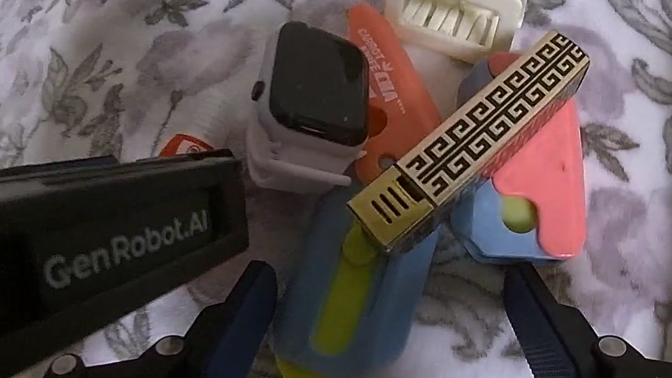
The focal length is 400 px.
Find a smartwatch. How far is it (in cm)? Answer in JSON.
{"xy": [309, 121], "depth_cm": 10.1}
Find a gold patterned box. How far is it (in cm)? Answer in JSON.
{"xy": [410, 199], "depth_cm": 9.2}
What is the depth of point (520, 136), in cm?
10.3
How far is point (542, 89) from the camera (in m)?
0.099
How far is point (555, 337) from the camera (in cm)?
7.4
